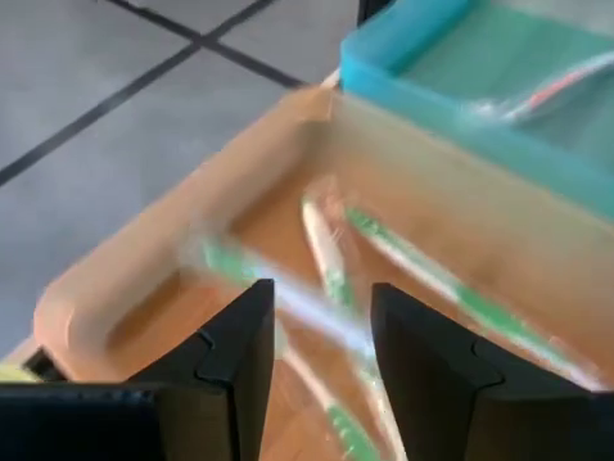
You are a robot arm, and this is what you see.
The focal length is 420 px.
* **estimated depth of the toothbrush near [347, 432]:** 7.2 inches.
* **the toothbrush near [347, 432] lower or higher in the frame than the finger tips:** Lower.
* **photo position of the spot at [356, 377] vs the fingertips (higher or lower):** Lower.
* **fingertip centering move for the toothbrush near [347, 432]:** 0.7 inches to the right, 3.5 inches down.
